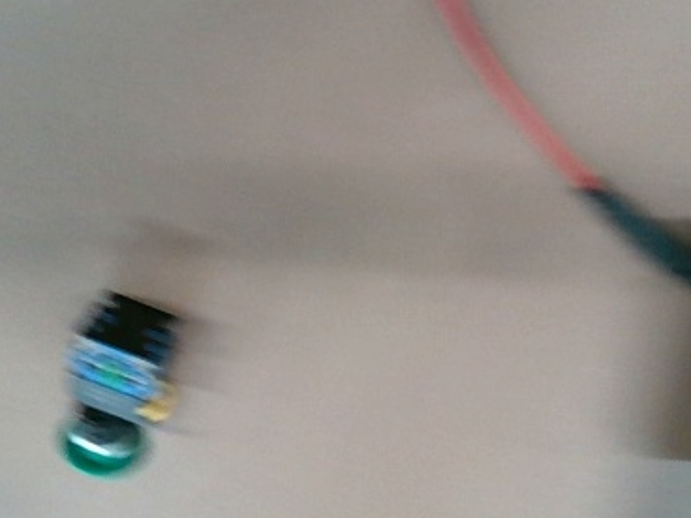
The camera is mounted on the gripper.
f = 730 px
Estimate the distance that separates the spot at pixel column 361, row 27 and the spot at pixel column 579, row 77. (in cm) about 6.7 centimeters
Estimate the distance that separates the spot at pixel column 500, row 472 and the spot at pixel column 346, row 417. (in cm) about 7.3 centimeters
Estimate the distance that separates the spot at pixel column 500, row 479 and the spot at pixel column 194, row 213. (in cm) about 17.8 centimeters
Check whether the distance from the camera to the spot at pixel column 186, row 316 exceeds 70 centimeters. no
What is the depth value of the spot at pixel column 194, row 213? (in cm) about 27.0 centimeters
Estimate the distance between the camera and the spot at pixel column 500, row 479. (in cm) about 32.2 centimeters
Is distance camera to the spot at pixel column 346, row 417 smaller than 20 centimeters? no
